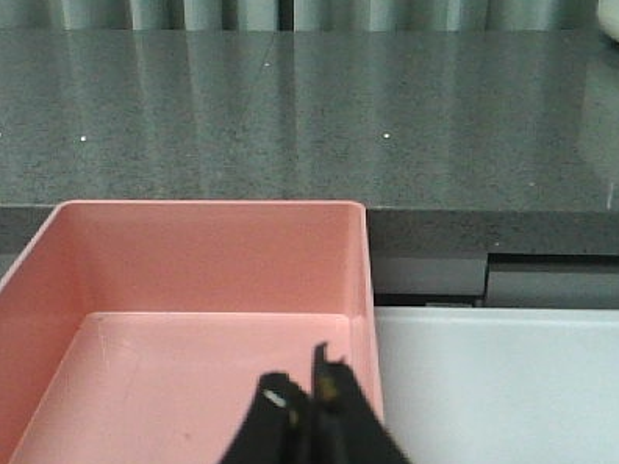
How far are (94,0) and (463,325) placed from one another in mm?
860

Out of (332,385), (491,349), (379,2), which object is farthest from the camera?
(379,2)

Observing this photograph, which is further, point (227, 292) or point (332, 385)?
point (227, 292)

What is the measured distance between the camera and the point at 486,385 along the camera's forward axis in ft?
1.858

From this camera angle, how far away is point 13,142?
0.744 m

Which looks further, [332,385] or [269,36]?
[269,36]

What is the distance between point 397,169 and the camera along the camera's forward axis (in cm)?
69.0

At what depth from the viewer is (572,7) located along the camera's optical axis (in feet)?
3.927

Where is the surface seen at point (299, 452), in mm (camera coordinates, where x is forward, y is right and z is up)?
(92, -1, -26)

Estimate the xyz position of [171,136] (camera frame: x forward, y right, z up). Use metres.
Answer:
(0.764, -0.138, 0.095)

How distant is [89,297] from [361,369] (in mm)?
273

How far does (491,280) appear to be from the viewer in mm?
657

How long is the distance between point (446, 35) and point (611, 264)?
1.950ft

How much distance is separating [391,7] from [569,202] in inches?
25.62

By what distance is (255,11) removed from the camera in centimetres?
119.7

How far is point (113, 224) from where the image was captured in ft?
1.983

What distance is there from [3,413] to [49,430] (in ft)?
0.134

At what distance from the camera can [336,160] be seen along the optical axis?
0.710 m

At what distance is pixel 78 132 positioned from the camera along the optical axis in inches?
30.38

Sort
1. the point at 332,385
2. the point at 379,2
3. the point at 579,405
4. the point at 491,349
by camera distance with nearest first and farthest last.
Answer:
the point at 332,385 < the point at 579,405 < the point at 491,349 < the point at 379,2

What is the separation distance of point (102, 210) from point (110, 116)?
247mm

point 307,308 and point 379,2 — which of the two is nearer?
point 307,308

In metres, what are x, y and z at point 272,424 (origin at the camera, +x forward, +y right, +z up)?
(0.095, -0.005, -0.024)
